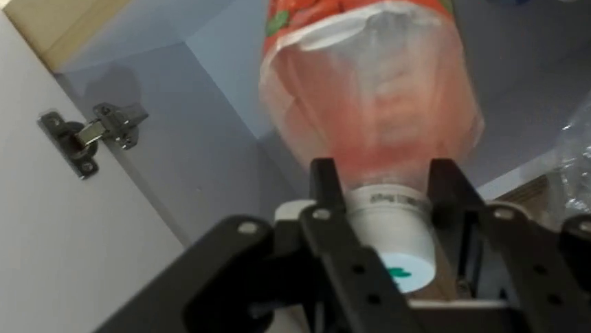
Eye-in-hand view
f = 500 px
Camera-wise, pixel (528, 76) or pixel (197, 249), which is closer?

pixel (197, 249)

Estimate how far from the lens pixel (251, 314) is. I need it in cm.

12.1 cm

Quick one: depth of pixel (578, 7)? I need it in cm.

56.1 cm

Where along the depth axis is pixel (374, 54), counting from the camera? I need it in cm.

16.8 cm

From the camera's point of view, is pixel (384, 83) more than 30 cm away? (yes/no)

no

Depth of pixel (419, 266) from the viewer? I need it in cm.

15.0 cm

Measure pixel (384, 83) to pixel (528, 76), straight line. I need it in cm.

50.7 cm

